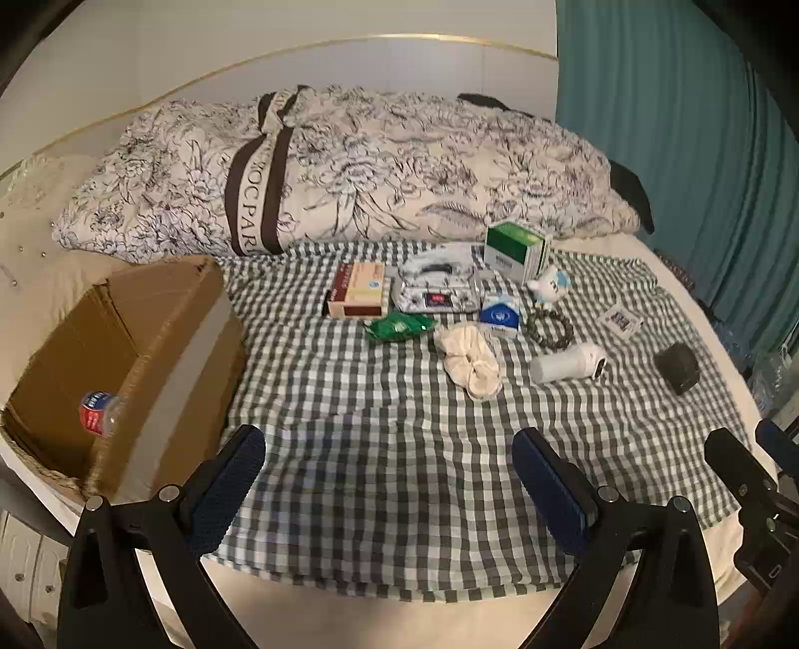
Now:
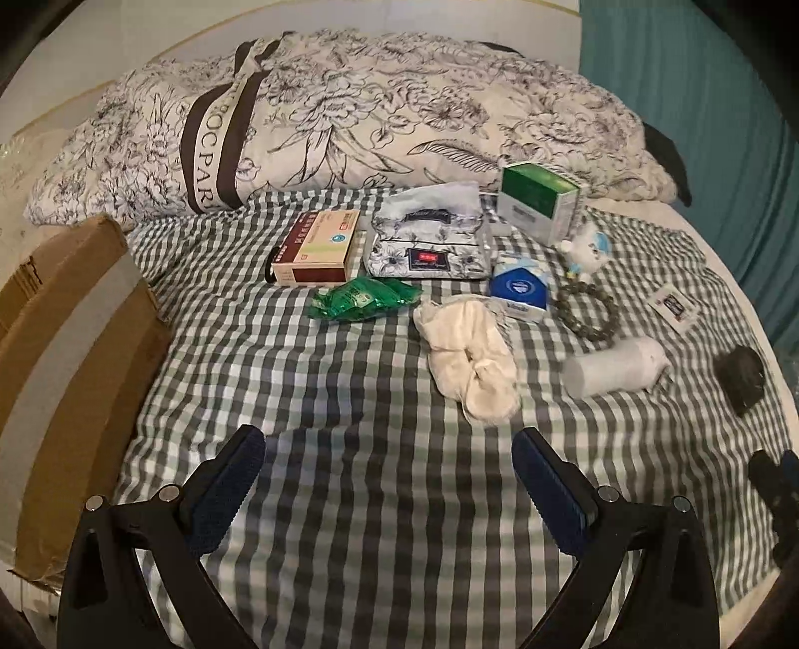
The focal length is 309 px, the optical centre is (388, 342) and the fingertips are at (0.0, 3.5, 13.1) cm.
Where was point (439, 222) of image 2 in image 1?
[444, 273]
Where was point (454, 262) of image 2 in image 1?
[455, 301]
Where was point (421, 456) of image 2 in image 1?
[444, 420]
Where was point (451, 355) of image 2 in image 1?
[459, 359]
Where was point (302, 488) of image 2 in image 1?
[372, 443]
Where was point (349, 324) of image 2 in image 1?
[389, 343]
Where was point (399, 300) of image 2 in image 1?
[422, 327]
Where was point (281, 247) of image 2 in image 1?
[332, 290]
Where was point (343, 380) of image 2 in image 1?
[392, 377]
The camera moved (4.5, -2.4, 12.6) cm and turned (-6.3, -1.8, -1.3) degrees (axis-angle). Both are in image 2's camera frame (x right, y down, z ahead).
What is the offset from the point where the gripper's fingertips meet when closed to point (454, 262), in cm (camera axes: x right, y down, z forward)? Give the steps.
In image 1: (455, 301)
Lens distortion: small
Without the rotation = (455, 301) rotated by (6.3, 1.8, 1.3) degrees = (468, 267)
Disparity in x = 468 − 454 = 14 px
Pixels from centre = 468 − 388 = 80 px
Depth = (focal length × move right − pixels from centre × move ahead) / disparity = (309 × 4.5 − 80 × 12.6) / 14 = (1390.5 − 1008) / 14 = 382.5 / 14 = 27.3 cm
Right of the camera ≈ 6.1 cm
Down from the camera ≈ -7.3 cm
From the fingertips = (right, down, depth) − fingertips = (6.1, -7.3, 27.3) − (0.0, 3.5, 13.1) = (6.1, -10.8, 14.2) cm
Would closing now pinch that exact spot? no
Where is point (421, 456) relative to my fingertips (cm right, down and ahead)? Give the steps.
In image 1: (444, 420)
Lens distortion: small
Without the rotation = (444, 420) rotated by (6.3, 1.8, 1.3) degrees = (451, 386)
Disparity in y = 386 − 456 = -70 px
Pixels from centre = 386 − 342 = 44 px
Depth = (focal length × move down − pixels from centre × move ahead) / disparity = (309 × (-2.4) − 44 × 12.6) / (-70) = (-741.6 − 554.4) / (-70) = -1296 / (-70) = 18.5 cm
Right of the camera ≈ 2.1 cm
Down from the camera ≈ 7.3 cm
From the fingertips = (right, down, depth) − fingertips = (2.1, 7.3, 18.5) − (0.0, 3.5, 13.1) = (2.1, 3.8, 5.4) cm
Would closing now pinch that exact spot? no
